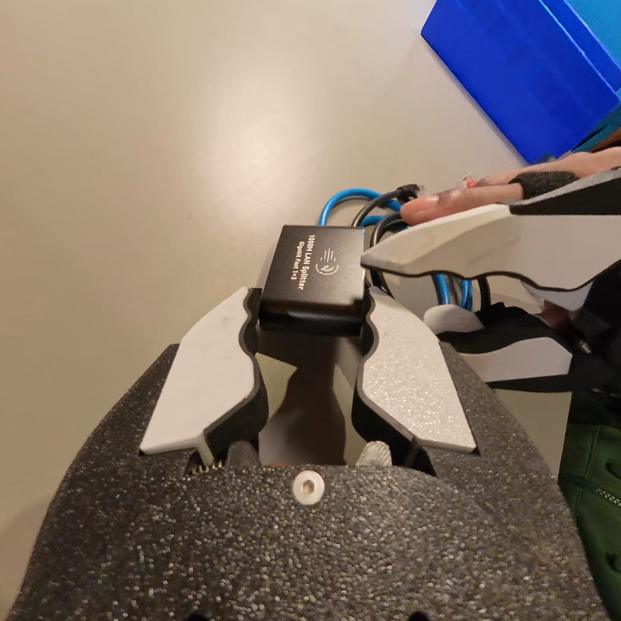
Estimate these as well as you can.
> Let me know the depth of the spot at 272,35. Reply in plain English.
The spot at 272,35 lies at roughly 25.2 centimeters from the camera.
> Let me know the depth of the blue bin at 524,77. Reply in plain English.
The blue bin at 524,77 lies at roughly 35.5 centimeters from the camera.
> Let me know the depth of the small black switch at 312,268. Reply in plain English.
The small black switch at 312,268 lies at roughly 13.6 centimeters from the camera.
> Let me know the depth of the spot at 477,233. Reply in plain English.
The spot at 477,233 lies at roughly 9.6 centimeters from the camera.
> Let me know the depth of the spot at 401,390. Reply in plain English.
The spot at 401,390 lies at roughly 7.3 centimeters from the camera.
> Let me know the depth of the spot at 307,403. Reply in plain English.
The spot at 307,403 lies at roughly 15.2 centimeters from the camera.
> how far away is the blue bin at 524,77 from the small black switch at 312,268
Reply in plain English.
The Euclidean distance from the small black switch at 312,268 to the blue bin at 524,77 measures 46.9 centimeters.
